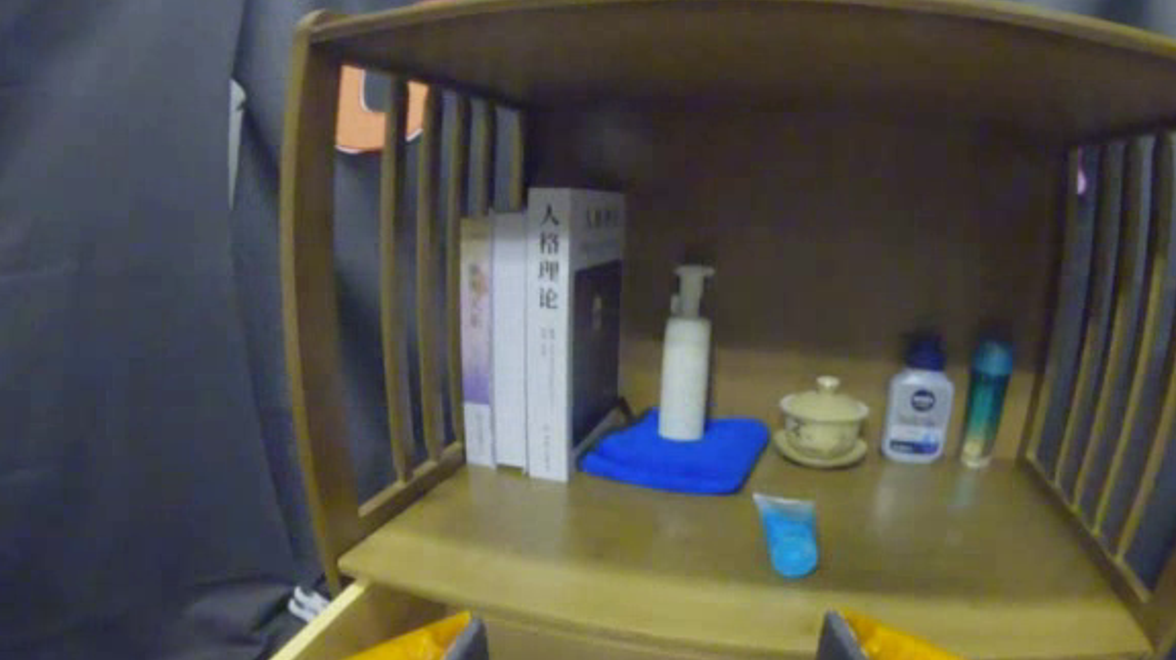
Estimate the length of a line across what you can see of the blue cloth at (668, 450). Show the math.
Actual span ≈ 13.8 cm
Edge pixels: (597, 443), (756, 460)
Span in the image = √((756 − 597)² + (460 − 443)²) = 160 px
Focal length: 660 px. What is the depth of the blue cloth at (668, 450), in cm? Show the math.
Depth = focal length × actual span / span in the image = 660 × 13.8 / 160 = 56.9 cm
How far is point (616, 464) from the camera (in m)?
0.549
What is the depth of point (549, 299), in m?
0.498
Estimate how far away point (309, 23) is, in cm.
30.2
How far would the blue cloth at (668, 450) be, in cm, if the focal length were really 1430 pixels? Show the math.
Depth = focal length × actual span / span in the image = 1430 × 13.8 / 160 = 123.3 cm
